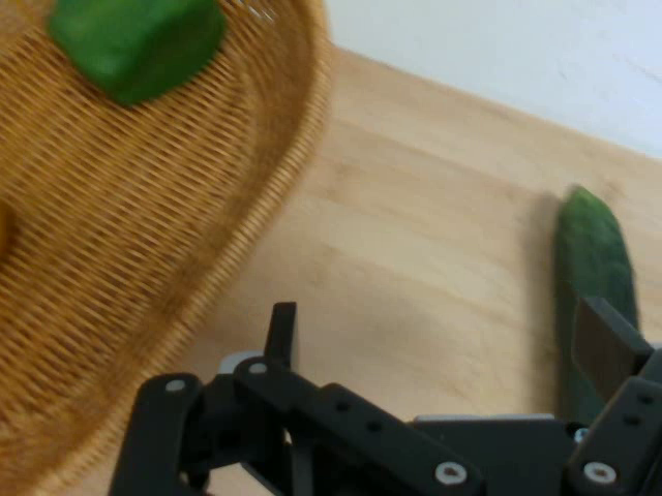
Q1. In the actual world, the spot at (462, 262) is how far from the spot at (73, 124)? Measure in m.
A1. Around 0.233 metres.

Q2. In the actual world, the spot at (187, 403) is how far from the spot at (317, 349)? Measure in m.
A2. Around 0.206 metres.

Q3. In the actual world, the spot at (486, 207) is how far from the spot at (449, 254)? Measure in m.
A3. Around 0.035 metres.

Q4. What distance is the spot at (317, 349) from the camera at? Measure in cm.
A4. Around 32.6 centimetres.

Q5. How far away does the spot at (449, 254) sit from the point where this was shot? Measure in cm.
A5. Around 33.9 centimetres.

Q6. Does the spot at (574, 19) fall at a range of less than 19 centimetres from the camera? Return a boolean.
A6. False

